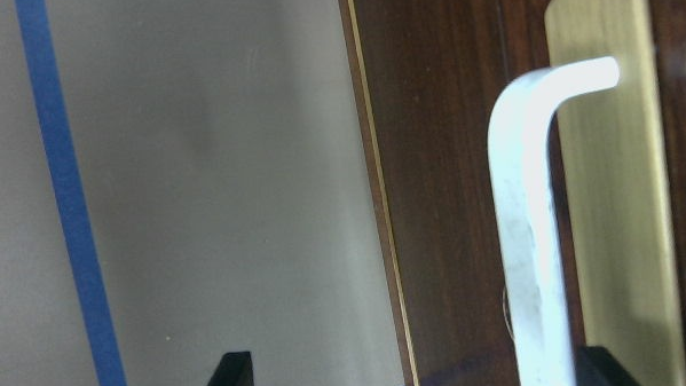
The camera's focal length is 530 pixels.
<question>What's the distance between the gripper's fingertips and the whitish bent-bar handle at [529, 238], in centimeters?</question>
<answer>6.1cm</answer>
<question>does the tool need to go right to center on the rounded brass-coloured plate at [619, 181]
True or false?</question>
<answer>True</answer>
